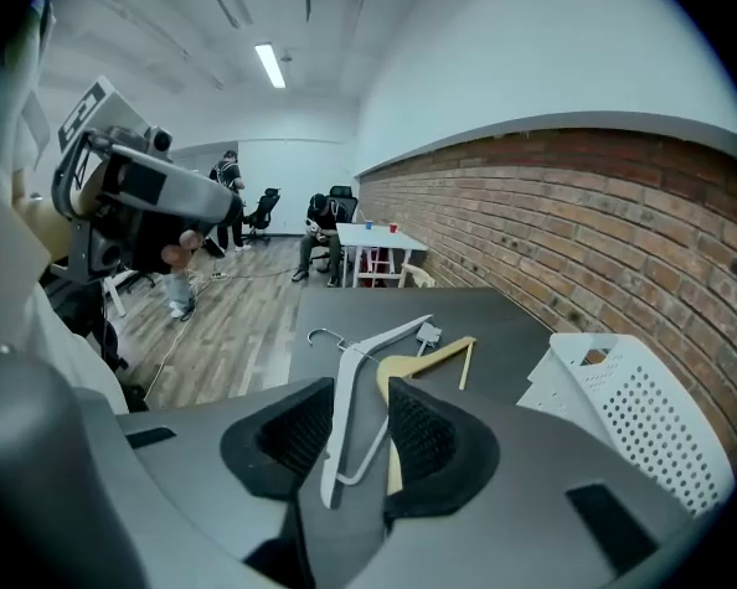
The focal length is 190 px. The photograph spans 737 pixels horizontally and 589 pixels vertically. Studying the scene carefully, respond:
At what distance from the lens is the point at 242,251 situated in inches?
114.63

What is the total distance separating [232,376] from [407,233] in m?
1.731

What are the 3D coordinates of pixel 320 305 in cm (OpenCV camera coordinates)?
(-13.1, 3.1, 50.5)

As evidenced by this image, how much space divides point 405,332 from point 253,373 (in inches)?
43.17

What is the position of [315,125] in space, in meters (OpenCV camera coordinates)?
(-1.013, -3.340, 2.826)

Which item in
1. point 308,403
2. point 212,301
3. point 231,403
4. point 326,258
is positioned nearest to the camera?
point 231,403

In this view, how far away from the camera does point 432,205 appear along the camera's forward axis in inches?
47.94

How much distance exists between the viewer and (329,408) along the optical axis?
0.104m

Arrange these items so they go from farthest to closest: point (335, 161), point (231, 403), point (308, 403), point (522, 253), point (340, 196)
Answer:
point (335, 161) > point (340, 196) > point (522, 253) > point (308, 403) > point (231, 403)

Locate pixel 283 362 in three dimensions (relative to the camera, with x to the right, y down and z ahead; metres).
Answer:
(-0.569, 0.467, 1.162)

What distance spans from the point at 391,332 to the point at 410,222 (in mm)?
1380

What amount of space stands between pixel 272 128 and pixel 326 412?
461.7 cm

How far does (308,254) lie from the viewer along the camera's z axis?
220.3cm

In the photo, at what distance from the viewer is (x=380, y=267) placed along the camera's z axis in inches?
54.87

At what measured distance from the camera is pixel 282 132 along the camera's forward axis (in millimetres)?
2745

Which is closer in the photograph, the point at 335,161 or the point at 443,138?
the point at 443,138

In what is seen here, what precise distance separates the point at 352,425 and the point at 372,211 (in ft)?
9.262

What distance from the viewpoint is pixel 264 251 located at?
3003 millimetres

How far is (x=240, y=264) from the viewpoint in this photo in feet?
7.904

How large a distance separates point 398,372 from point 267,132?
15.038 ft

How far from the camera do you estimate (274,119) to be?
8.449 ft

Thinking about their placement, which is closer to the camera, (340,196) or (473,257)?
(473,257)

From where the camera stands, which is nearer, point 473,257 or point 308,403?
point 308,403
